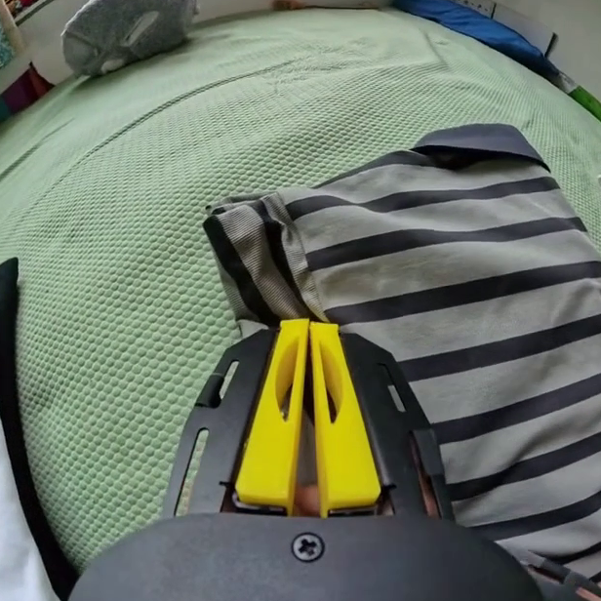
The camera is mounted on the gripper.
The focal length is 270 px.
- Find the depth of point <96, 217>.
- Approx. 9.8 inches
- Please report the distance between the lens and point <299, 177>.
- Approx. 9.8 inches
- Estimate how far from the lens point <118, 299> is.
- Approx. 8.1 inches
- please estimate depth for point <125, 204>
- Approx. 9.8 inches
- Please compare point <222, 123> and point <300, 299> and say which is nearer to the camera.
- Point <300, 299>
